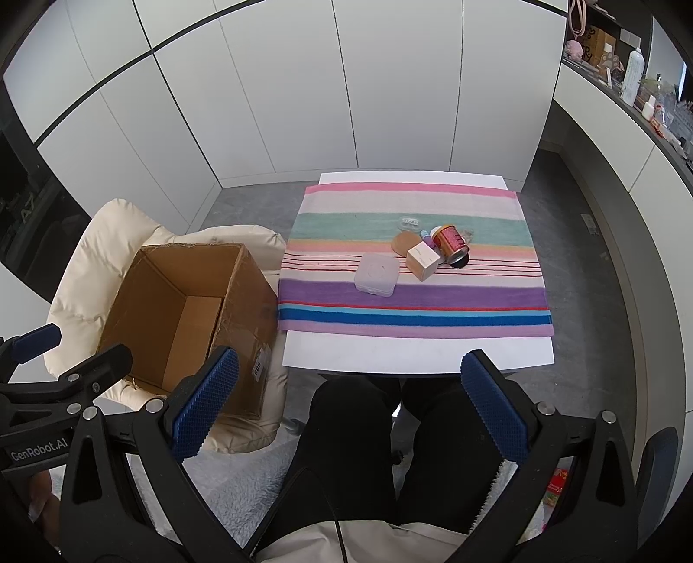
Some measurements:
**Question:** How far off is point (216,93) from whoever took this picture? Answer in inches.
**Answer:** 37.6 inches

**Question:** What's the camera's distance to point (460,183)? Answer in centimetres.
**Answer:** 66.5 centimetres

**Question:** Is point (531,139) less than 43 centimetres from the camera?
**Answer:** no

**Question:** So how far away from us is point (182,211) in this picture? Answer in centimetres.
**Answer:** 122.2 centimetres

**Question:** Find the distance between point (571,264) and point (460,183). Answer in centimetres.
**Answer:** 85.2 centimetres

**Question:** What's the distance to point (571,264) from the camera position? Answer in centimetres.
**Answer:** 96.1 centimetres

